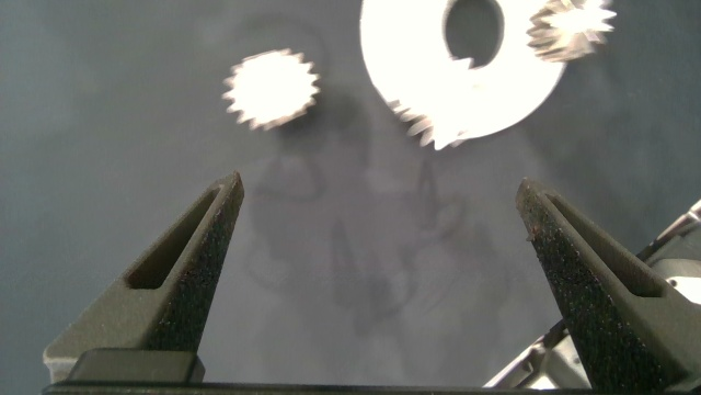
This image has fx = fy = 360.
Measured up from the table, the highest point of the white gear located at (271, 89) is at 2.5 cm.
